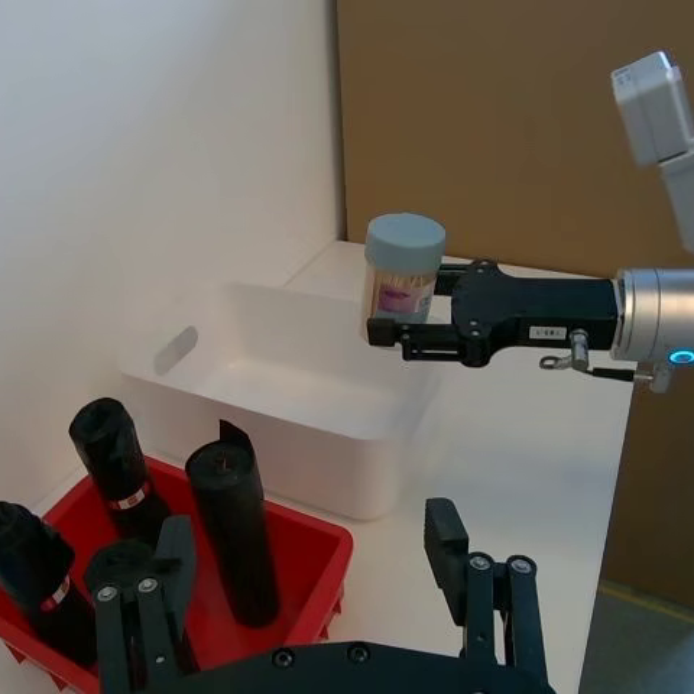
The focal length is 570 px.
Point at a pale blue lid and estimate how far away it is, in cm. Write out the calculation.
Pixel: (404, 239)
Edge pixels: (368, 238), (442, 248)
Span in the image = √((442 − 368)² + (248 − 238)²) = 75 px
Physical span ≈ 4.6 cm
Distance from the camera = focal length × physical span ÷ span in the image = 570 × 4.6 ÷ 75 = 35.0 cm
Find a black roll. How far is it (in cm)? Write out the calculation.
Pixel: (220, 469)
Edge pixels: (207, 534), (264, 516)
Span in the image = √((264 − 207)² + (534 − 516)²) = 60 px
Physical span ≈ 3.9 cm
Distance from the camera = focal length × physical span ÷ span in the image = 570 × 3.9 ÷ 60 = 37.0 cm
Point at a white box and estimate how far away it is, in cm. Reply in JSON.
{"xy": [269, 360], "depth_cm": 70.9}
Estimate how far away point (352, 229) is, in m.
1.029
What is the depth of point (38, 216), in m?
0.511
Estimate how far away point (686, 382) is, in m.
0.898
